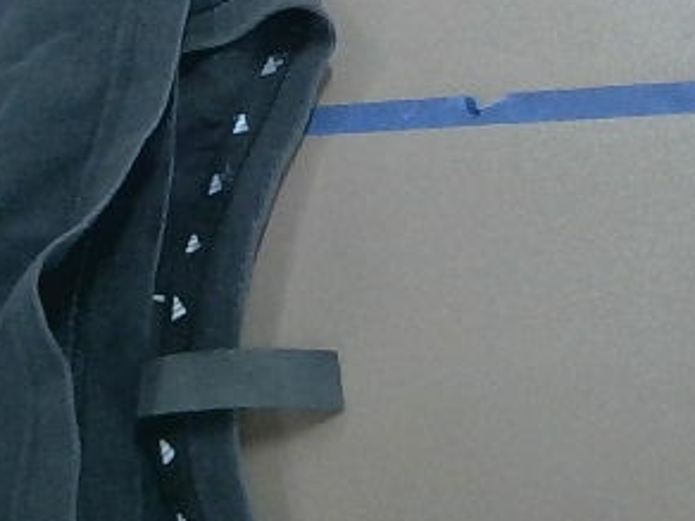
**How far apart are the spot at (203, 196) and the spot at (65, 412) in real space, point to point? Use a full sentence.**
The spot at (203, 196) and the spot at (65, 412) sit about 3.0 inches from each other.

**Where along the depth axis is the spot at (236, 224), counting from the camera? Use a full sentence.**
In camera coordinates, the spot at (236, 224) has a depth of 12.1 inches.

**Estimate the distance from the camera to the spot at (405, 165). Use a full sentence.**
In camera coordinates, the spot at (405, 165) has a depth of 12.3 inches.

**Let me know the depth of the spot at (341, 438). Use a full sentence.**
The camera is separated from the spot at (341, 438) by 11.2 inches.

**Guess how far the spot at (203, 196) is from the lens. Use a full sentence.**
In this image, the depth of the spot at (203, 196) is roughly 12.4 inches.

